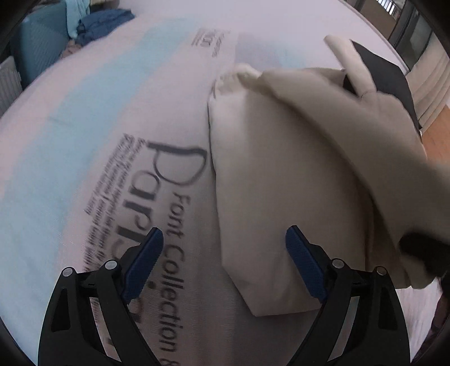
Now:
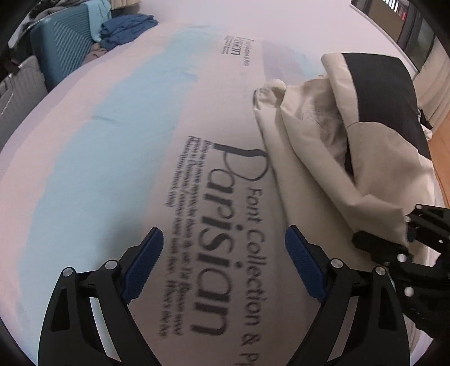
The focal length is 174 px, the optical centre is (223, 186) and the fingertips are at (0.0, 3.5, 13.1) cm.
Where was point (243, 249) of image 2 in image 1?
[158, 268]
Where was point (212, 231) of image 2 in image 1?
[125, 243]
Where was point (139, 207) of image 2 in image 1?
[65, 213]
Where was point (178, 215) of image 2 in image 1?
[95, 223]
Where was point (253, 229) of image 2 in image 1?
[172, 245]
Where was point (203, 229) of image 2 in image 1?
[116, 240]
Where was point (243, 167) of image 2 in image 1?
[174, 169]
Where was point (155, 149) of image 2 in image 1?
[90, 151]
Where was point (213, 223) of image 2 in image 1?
[128, 235]
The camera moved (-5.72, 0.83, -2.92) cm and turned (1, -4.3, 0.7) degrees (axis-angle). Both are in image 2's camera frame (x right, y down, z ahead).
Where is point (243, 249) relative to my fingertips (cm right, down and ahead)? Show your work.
In image 1: (158, 268)
Lens distortion: too large to triangulate
Depth ≈ 14.5 cm
Right of the camera ≈ 1.8 cm
Down from the camera ≈ 5.6 cm
From the fingertips = (right, down, depth) - fingertips = (1.8, 5.6, 14.5) - (0.0, 3.5, 13.1) = (1.8, 2.1, 1.4) cm
Between the fingers? no
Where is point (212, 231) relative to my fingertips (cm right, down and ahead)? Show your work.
In image 1: (125, 243)
Lens distortion: too large to triangulate
Depth ≈ 15.0 cm
Right of the camera = (x - centre x) × depth / focal length = (212 - 223) × 15.0 / 174 = -0.9 cm
Down from the camera = (y - centre y) × depth / focal length = (231 - 186) × 15.0 / 174 = 3.9 cm
From the fingertips = (right, down, depth) - fingertips = (-0.9, 3.9, 15.0) - (0.0, 3.5, 13.1) = (-0.9, 0.4, 1.9) cm
Between the fingers? no
